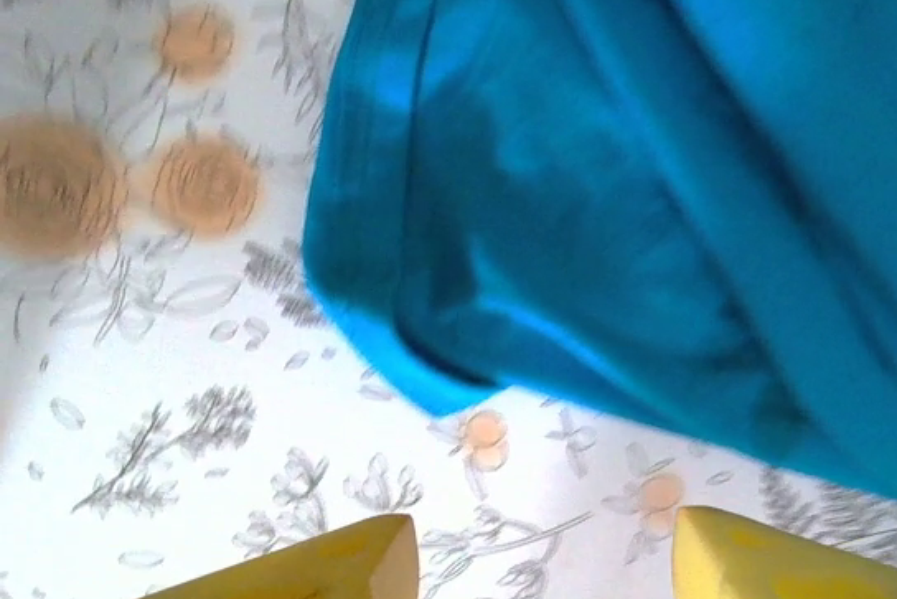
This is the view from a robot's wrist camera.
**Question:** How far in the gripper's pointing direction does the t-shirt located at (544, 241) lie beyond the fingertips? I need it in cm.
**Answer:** 10.2 cm

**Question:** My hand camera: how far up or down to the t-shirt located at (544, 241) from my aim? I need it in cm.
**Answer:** Up 0.9 cm

